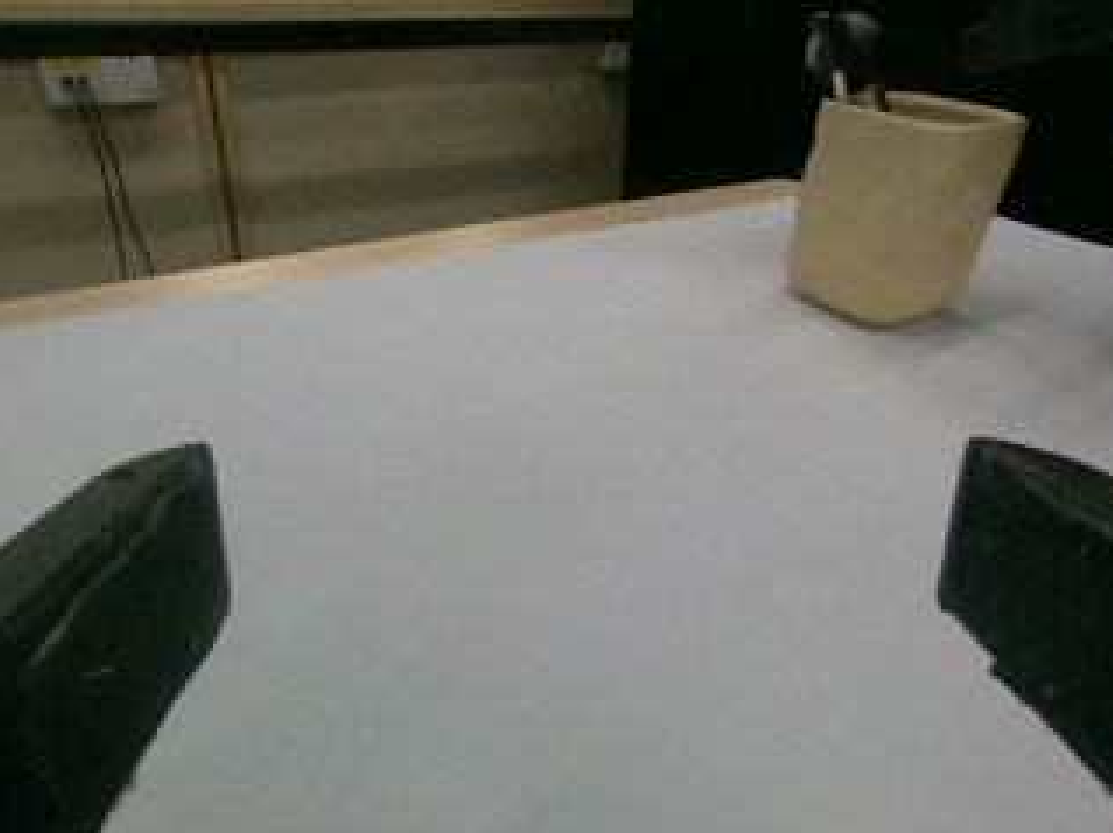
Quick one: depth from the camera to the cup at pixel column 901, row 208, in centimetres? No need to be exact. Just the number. 38
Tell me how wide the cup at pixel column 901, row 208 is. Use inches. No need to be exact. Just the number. 4
